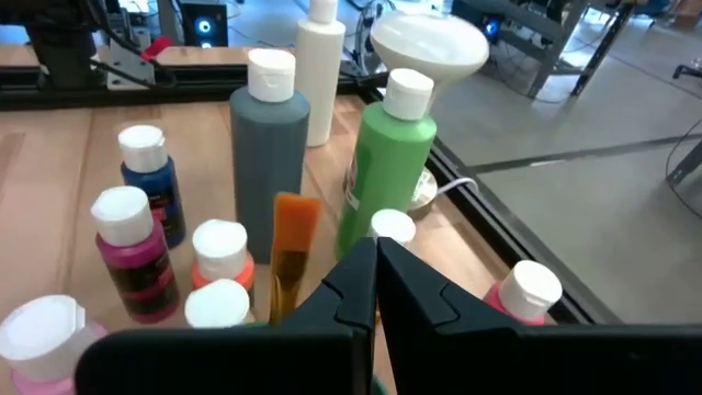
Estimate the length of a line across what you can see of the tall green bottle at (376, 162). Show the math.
Real size ≈ 4.5 cm
Endpoints: (354, 157), (419, 174)
Size in the image = sqrt((419 - 354)^2 + (174 - 157)^2) = 67 px
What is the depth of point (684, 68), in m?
4.107
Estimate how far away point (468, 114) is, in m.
2.471
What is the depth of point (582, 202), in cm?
192.9
